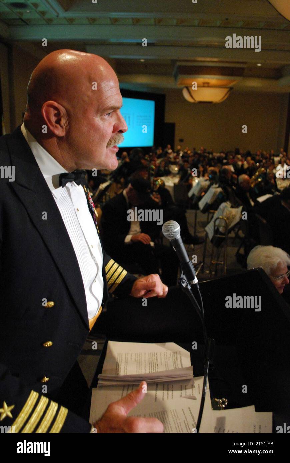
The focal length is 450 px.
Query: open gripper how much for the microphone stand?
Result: 1.9 centimeters
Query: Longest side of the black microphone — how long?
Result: 15.4 centimeters
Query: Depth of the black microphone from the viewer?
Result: 94.4 centimeters
